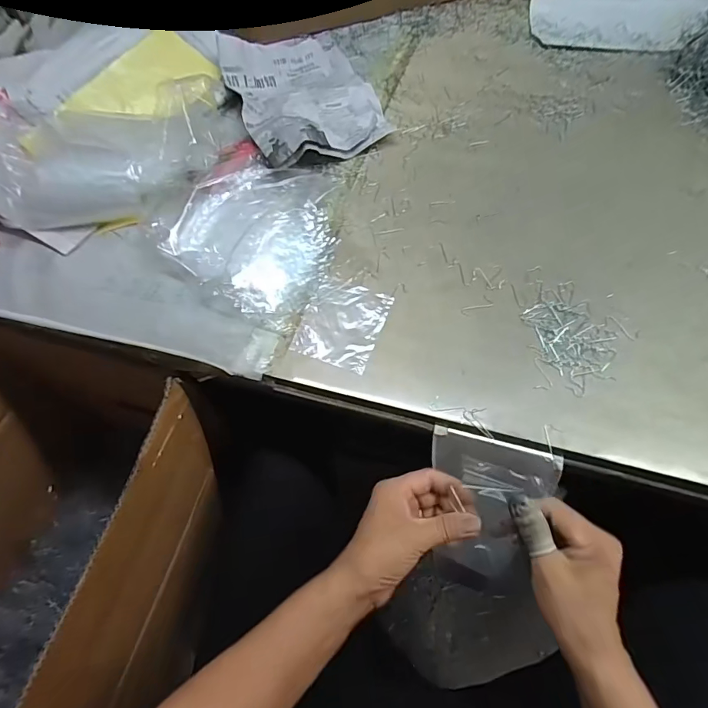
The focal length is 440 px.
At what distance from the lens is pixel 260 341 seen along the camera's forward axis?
47.6 centimetres

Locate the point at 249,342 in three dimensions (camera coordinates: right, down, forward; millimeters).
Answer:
(-111, -13, 475)

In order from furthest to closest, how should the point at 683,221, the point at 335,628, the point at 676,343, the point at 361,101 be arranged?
1. the point at 361,101
2. the point at 683,221
3. the point at 676,343
4. the point at 335,628

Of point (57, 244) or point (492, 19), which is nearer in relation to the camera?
point (57, 244)

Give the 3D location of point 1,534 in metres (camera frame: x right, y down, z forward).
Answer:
(-0.544, 0.278, 0.685)

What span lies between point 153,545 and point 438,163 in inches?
23.03

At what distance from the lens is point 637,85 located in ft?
2.135

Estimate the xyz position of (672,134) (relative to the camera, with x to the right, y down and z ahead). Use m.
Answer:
(0.430, -0.296, 0.600)

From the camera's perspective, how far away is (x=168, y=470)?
48.5cm

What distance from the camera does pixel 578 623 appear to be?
305 mm

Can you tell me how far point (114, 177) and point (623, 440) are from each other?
628 millimetres

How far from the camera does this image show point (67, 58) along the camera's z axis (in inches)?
26.37

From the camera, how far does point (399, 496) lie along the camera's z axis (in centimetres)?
36.4

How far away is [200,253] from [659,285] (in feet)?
1.686

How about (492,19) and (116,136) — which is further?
(492,19)

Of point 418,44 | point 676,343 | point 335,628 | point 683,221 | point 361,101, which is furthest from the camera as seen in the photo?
point 418,44

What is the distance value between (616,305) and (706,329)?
0.092 m

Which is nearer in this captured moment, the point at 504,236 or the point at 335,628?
the point at 335,628

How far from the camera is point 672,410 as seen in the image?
41.7cm

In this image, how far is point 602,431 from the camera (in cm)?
40.6

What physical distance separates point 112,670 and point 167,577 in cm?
9.8

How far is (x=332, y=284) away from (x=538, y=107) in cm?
43.1

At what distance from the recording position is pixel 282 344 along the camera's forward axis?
1.553 ft
